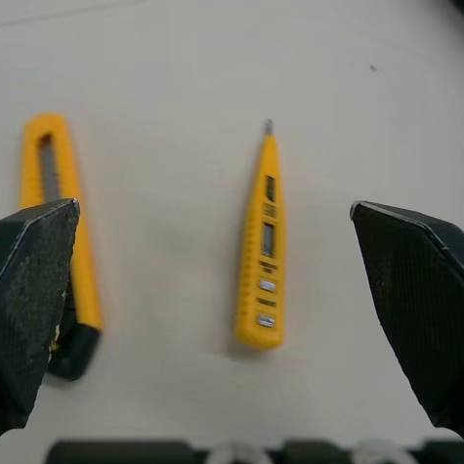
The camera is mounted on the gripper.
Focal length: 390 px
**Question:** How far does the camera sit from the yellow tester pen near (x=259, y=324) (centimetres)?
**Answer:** 13.8 cm

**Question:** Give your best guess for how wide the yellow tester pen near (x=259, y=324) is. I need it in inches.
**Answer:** 0.7 in

